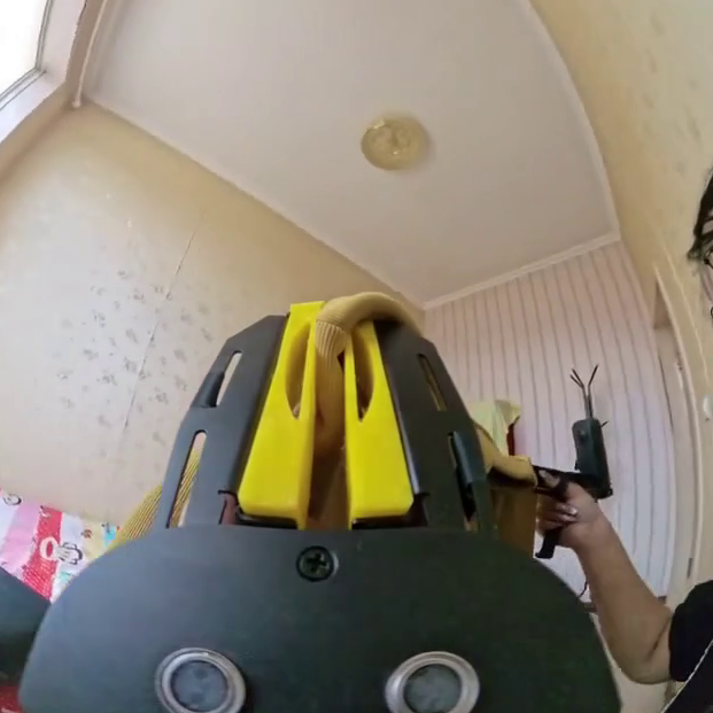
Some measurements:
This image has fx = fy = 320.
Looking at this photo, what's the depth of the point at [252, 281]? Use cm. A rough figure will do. Approximately 241 cm
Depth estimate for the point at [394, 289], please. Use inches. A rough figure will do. Approximately 139 in
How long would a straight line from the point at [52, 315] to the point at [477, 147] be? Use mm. Approximately 3051 mm
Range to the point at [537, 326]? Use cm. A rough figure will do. Approximately 302 cm
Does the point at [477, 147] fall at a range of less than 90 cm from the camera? No
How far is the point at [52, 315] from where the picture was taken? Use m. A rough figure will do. Approximately 1.38 m
